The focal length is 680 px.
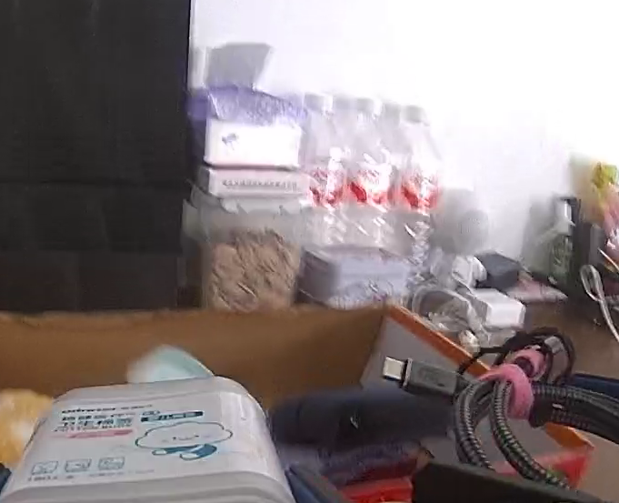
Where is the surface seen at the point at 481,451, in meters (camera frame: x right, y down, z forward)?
(0.049, 0.053, 0.179)

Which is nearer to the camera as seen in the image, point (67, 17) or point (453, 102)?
point (67, 17)

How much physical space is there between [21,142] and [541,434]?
49.1cm

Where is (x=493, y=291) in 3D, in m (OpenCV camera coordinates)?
(0.220, 0.043, 0.789)

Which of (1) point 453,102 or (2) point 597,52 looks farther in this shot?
(2) point 597,52

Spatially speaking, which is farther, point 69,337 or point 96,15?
point 96,15

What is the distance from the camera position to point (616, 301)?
0.846 meters

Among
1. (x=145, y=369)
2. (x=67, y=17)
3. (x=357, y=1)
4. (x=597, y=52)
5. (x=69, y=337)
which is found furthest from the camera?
(x=597, y=52)

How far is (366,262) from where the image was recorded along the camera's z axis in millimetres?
699

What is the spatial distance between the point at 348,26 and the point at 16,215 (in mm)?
435

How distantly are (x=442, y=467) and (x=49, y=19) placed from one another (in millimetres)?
549

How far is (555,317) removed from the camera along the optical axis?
2.632 ft

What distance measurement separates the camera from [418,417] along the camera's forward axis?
13.04 inches

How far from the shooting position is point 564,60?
89.3 centimetres

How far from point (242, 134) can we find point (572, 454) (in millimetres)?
413

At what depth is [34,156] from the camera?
58.0 cm

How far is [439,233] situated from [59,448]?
741mm

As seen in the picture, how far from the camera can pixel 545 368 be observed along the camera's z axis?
0.224 metres

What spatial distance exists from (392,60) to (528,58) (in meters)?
0.215

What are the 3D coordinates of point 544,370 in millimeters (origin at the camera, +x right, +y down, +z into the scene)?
(83, 39, 224)

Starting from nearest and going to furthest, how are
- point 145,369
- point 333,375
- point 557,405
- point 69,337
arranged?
point 557,405
point 145,369
point 69,337
point 333,375

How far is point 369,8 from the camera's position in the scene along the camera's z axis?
777mm

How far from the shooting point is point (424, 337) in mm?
467
